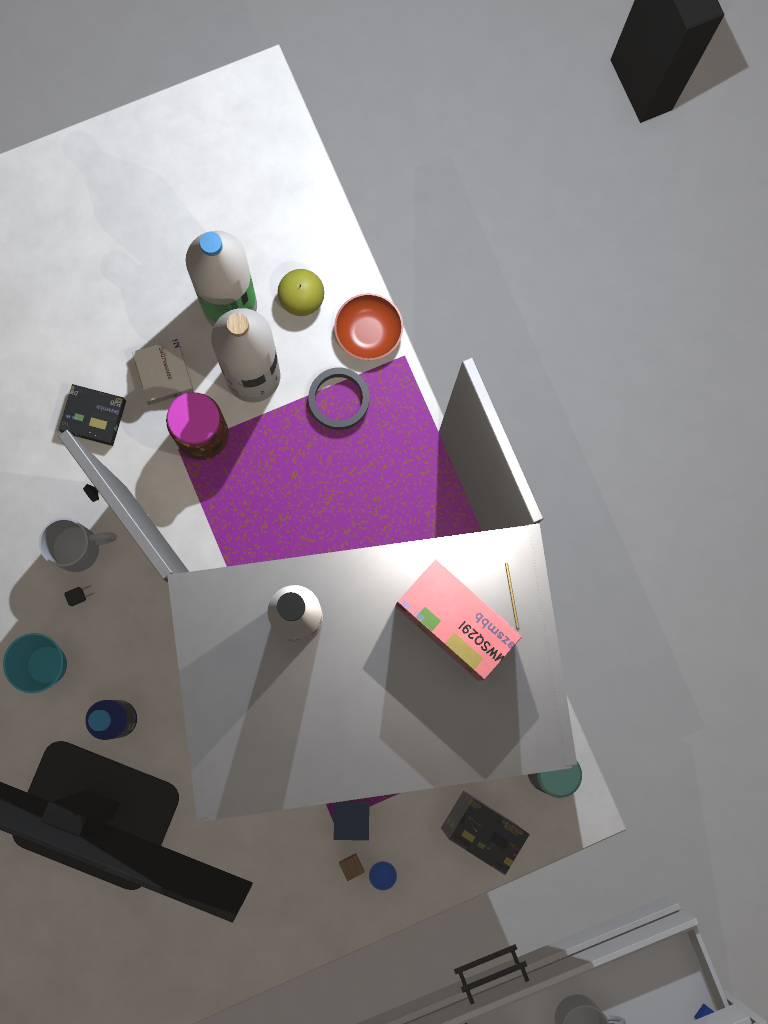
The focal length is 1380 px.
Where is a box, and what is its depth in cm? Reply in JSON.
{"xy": [458, 621], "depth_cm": 162.1}
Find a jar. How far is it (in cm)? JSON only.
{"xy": [197, 425], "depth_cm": 206.7}
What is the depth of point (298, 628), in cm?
153.5
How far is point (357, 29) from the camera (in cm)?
327.4
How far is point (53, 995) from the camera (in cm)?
208.2
